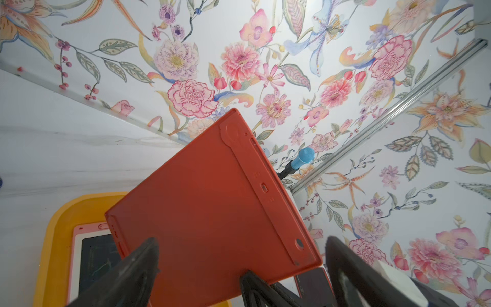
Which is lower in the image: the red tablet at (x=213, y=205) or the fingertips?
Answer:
the fingertips
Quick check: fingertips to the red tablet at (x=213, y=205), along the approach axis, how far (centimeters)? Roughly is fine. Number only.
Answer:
5
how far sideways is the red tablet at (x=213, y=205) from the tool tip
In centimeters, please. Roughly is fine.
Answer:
3 left
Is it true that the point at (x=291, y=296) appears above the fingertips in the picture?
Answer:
no
